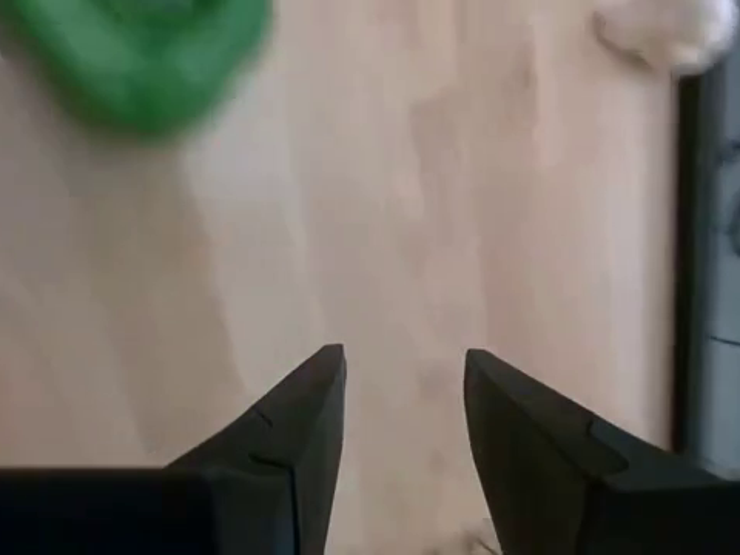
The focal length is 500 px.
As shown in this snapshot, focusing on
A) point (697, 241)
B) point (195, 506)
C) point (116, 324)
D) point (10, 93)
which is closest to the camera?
point (195, 506)

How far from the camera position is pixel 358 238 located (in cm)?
25.1

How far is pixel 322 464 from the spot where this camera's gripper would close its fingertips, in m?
0.037

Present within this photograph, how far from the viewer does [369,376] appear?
0.267 meters

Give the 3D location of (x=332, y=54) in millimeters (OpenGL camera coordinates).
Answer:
(-17, 102, -230)

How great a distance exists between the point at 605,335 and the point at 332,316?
199mm

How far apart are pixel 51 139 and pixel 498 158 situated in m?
0.213

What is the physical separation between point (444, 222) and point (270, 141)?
102 millimetres

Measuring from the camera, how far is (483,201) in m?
0.278

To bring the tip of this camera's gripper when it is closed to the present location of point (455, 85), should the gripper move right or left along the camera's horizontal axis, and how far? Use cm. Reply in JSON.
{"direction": "right", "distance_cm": 3.5}

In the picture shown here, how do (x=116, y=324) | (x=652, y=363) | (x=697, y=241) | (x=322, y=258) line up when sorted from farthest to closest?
(x=652, y=363)
(x=697, y=241)
(x=322, y=258)
(x=116, y=324)

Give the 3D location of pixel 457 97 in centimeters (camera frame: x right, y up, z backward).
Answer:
(4.5, 9.3, -26.0)

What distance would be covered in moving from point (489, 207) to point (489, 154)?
29mm

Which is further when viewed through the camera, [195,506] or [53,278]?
[53,278]

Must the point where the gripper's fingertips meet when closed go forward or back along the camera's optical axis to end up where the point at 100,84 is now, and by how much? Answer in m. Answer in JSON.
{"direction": "forward", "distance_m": 0.022}

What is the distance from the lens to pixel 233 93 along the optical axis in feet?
0.703

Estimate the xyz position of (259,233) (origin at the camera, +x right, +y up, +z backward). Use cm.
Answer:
(-5.1, 2.0, -23.0)

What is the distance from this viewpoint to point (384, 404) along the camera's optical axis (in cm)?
27.4

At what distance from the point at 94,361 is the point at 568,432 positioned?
20.2cm

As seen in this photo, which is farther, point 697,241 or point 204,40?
point 697,241

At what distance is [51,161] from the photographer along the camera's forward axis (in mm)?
191

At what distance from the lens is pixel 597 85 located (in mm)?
298

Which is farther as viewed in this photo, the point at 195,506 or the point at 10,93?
the point at 10,93

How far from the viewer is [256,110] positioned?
8.64 inches

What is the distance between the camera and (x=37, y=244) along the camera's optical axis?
0.194 m

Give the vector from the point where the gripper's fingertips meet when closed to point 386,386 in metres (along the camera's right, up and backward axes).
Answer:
(0.000, -0.040, -0.163)

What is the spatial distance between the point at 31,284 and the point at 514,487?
0.197 m
